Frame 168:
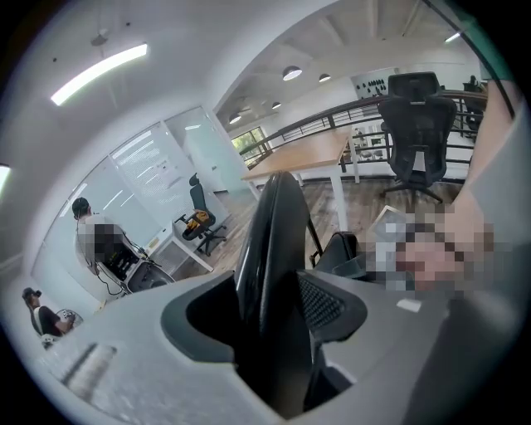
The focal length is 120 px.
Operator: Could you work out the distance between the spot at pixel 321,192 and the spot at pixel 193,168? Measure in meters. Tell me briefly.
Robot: About 2.33 metres apart.
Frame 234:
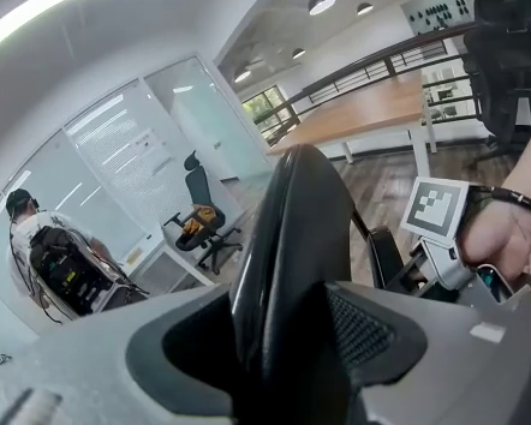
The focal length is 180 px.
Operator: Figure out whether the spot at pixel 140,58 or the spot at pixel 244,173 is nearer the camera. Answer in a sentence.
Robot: The closer one is the spot at pixel 140,58.
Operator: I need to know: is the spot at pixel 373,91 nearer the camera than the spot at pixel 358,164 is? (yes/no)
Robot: Yes
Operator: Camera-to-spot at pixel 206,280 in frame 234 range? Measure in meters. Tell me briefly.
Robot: 1.52 metres.
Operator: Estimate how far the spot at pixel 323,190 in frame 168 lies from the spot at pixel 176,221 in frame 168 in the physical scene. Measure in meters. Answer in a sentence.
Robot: I get 2.55 metres.
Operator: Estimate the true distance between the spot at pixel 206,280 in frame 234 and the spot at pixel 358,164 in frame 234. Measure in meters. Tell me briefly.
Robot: Straight line: 1.99 metres.
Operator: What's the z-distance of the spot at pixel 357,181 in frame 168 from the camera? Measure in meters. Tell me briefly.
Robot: 1.46 metres, roughly.
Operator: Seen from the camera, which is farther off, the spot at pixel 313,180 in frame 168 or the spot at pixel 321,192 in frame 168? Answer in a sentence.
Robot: It would be the spot at pixel 313,180 in frame 168.
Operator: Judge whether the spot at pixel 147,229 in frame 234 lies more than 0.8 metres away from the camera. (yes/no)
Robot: Yes
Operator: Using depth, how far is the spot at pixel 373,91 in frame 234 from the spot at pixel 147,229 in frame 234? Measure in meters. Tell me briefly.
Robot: 2.70 metres or so.
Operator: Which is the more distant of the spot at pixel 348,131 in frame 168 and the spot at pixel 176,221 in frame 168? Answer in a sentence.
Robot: The spot at pixel 176,221 in frame 168 is the farther one.
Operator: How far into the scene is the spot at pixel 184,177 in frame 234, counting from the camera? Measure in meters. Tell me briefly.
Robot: Roughly 2.25 metres.
